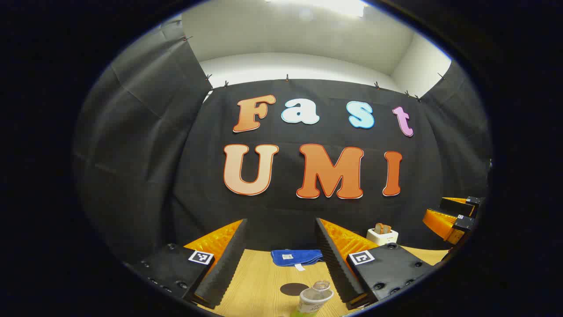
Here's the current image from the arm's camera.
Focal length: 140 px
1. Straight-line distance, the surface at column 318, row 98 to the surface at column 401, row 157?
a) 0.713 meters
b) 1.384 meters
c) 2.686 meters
a) 0.713 meters
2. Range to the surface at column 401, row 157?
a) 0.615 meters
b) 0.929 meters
a) 0.615 meters
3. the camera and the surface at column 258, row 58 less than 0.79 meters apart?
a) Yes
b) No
b) No
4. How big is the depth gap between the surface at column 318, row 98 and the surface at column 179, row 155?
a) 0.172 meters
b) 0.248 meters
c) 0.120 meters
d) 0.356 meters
a) 0.172 meters
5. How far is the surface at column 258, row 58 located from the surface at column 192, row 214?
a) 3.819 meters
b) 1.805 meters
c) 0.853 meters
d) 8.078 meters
b) 1.805 meters
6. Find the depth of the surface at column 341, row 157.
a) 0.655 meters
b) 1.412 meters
a) 0.655 meters
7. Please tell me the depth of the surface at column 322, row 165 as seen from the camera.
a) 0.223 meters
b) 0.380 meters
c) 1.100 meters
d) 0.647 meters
d) 0.647 meters
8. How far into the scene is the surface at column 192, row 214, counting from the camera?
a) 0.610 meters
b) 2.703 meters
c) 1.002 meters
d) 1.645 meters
a) 0.610 meters
